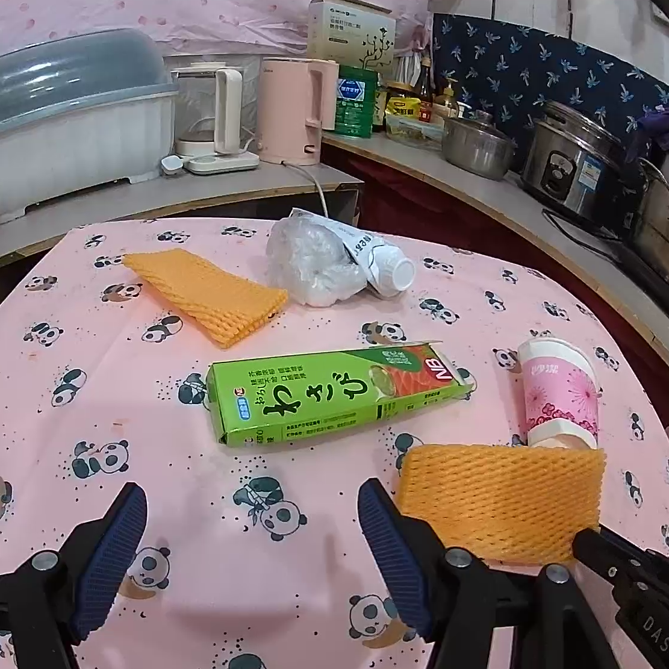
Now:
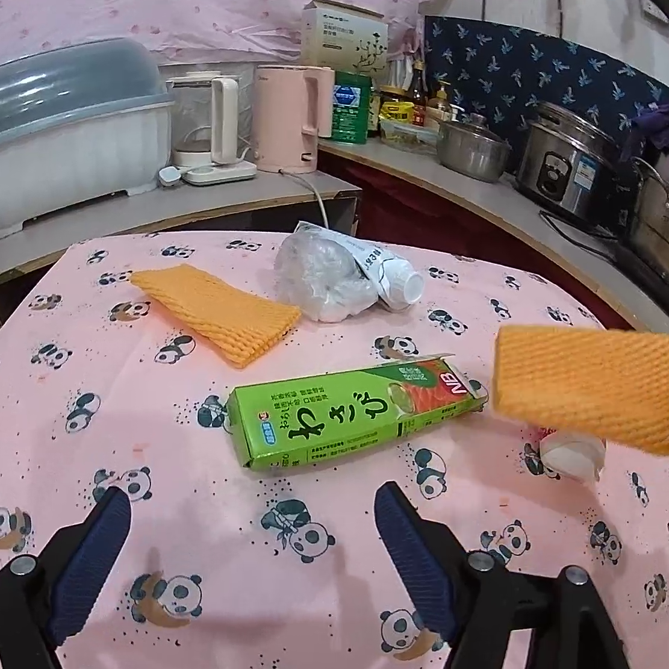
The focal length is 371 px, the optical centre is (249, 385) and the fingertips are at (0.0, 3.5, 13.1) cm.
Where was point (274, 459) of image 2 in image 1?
[248, 434]
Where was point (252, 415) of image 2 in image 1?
[228, 390]
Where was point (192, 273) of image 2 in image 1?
[185, 256]
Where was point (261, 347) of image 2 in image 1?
[245, 328]
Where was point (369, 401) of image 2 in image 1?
[348, 381]
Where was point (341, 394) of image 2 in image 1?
[319, 373]
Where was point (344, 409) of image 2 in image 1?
[321, 388]
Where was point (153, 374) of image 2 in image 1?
[139, 352]
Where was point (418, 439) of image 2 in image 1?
[399, 423]
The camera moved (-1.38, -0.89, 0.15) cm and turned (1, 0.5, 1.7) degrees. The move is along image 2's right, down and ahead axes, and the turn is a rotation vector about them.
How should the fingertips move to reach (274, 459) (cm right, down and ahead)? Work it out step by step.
In image 1: (248, 434)
Lens distortion: small
Without the rotation = (248, 434) rotated by (-1, -0.5, -1.7) degrees = (246, 441)
Shift in x = 246 - 274 = -28 px
Pixels from centre = 246 - 249 = -3 px
Depth = (focal length * move right - pixels from centre * move ahead) / shift = (371 * (-1.38) - (-3) * 0.15) / (-28) = (-511.98 - (-0.45)) / (-28) = -511.53 / (-28) = 18.3 cm
Right of the camera = (x - centre x) * depth / focal length = (274 - 249) * 18.3 / 371 = 1.2 cm
Down from the camera = (y - centre y) * depth / focal length = (459 - 385) * 18.3 / 371 = 3.7 cm
Offset = (right, down, depth) - fingertips = (1.2, 3.7, 18.3) - (0.0, 3.5, 13.1) = (1.2, 0.2, 5.2) cm
Would closing now pinch that exact spot? no
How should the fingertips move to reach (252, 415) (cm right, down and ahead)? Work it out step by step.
In image 1: (228, 390)
Lens distortion: small
Without the rotation = (228, 390) rotated by (-1, -0.5, -1.7) degrees = (225, 397)
Shift in x = 225 - 252 = -27 px
Pixels from centre = 225 - 249 = -24 px
Depth = (focal length * move right - pixels from centre * move ahead) / shift = (371 * (-1.38) - (-24) * 0.15) / (-27) = (-511.98 - (-3.6)) / (-27) = -508.38 / (-27) = 18.8 cm
Right of the camera = (x - centre x) * depth / focal length = (252 - 249) * 18.8 / 371 = 0.2 cm
Down from the camera = (y - centre y) * depth / focal length = (415 - 385) * 18.8 / 371 = 1.5 cm
Offset = (right, down, depth) - fingertips = (0.2, 1.5, 18.8) - (0.0, 3.5, 13.1) = (0.2, -2.0, 5.7) cm
Would closing now pinch that exact spot? no
